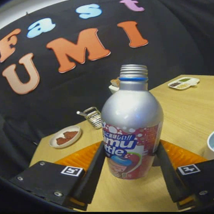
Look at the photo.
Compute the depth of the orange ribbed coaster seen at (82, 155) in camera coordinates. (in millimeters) It's 104 mm away.
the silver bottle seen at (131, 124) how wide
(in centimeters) That'd be about 5.6 cm.
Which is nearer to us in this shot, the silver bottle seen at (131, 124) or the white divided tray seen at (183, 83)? The silver bottle is nearer the lens.
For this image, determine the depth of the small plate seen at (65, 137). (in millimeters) About 565 mm.
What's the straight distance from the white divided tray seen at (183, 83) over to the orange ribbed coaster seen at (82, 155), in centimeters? About 59.3 cm, straight-line.
